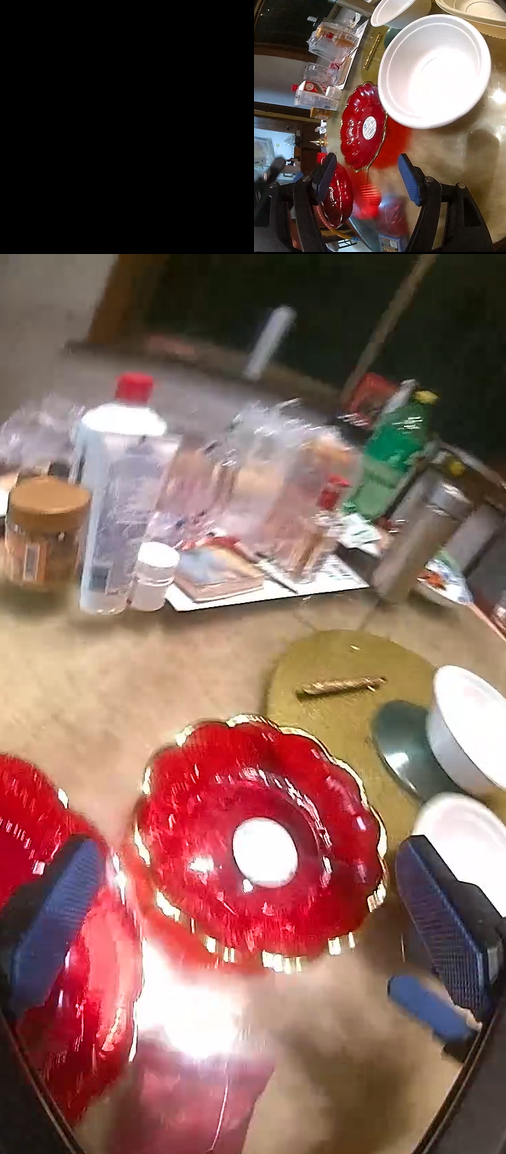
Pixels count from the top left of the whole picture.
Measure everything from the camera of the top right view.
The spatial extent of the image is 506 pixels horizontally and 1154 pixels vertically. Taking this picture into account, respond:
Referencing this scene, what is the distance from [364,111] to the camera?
0.789 feet

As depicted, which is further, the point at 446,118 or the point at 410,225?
the point at 410,225

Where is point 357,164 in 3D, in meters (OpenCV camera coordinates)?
(-0.038, 0.069, 0.203)

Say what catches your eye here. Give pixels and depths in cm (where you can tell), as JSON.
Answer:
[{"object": "larger red plate", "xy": [337, 195]}, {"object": "small red plate", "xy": [363, 126], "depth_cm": 24.1}, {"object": "big white bowl", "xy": [434, 69], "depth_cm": 13.2}]

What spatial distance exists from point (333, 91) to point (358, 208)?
37.8 centimetres

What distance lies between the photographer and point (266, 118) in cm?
100.4

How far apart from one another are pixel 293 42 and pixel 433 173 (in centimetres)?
184.7

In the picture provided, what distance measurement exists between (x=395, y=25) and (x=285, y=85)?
71.66 inches

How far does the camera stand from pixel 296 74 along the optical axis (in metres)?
1.239

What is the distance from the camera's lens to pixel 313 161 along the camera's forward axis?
113.1 cm

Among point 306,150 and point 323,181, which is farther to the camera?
point 306,150

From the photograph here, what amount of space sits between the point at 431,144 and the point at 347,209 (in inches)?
9.08

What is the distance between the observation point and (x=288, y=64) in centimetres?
107.0

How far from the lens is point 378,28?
264mm

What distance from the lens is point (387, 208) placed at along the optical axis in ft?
0.601

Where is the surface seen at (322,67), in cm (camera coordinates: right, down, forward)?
(-20.6, -21.8, 36.4)

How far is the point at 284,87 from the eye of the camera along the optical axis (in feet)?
4.192

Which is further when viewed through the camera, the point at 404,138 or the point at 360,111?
the point at 360,111
